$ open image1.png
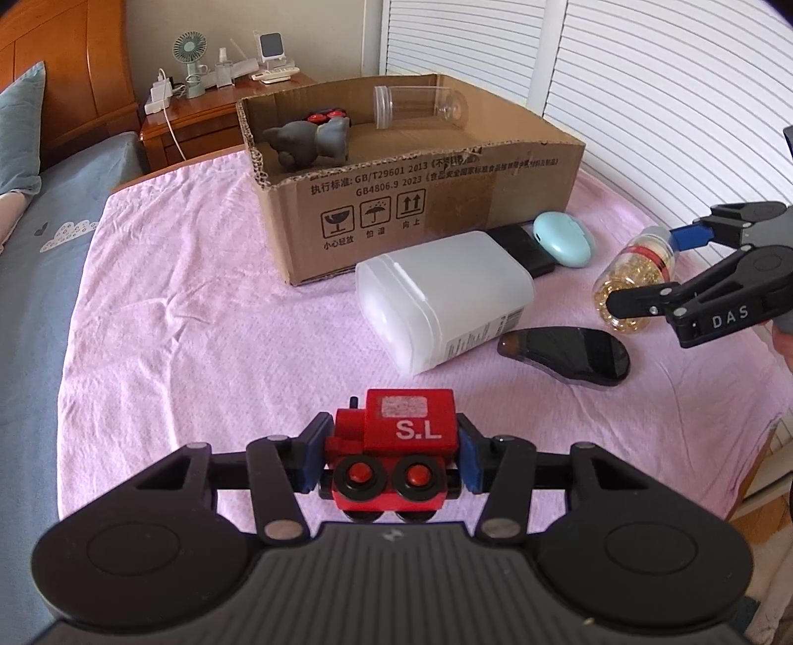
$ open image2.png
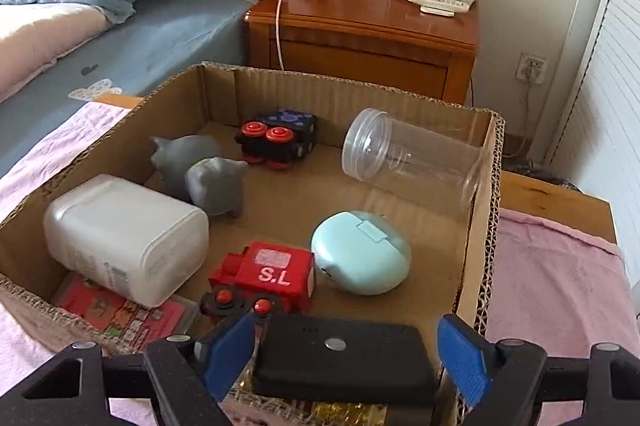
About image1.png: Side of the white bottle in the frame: left.
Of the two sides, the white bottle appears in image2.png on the left.
